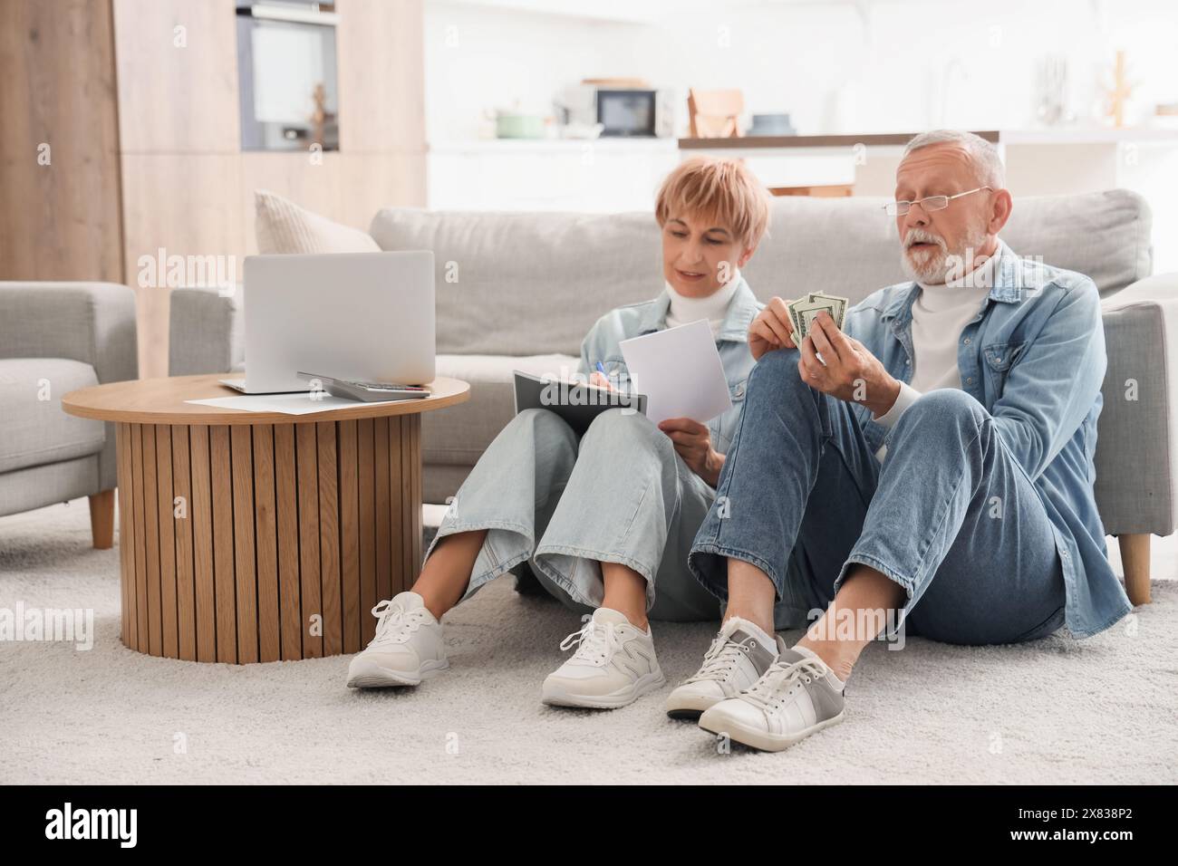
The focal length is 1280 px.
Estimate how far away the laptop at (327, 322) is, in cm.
200.2
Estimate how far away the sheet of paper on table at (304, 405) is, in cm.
194.3
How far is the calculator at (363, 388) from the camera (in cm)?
197.8
